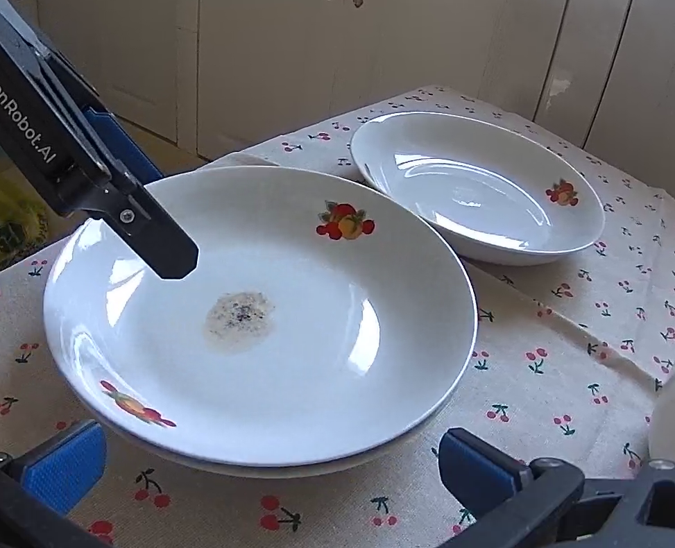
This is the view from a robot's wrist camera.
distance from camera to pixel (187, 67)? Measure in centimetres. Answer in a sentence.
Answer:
Pixel (187, 67) sits about 112.5 centimeters away.
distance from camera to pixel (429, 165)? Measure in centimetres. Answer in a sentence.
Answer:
Pixel (429, 165) sits about 39.4 centimeters away.
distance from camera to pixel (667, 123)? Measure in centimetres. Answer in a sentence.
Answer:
Pixel (667, 123) sits about 60.2 centimeters away.
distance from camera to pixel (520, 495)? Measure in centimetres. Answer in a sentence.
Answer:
Pixel (520, 495) sits about 7.8 centimeters away.
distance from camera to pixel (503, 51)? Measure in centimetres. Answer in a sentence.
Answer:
Pixel (503, 51) sits about 71.0 centimeters away.
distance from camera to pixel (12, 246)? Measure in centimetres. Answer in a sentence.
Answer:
Pixel (12, 246) sits about 95.7 centimeters away.
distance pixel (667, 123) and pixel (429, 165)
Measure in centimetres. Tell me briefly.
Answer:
Just about 46.9 centimeters.
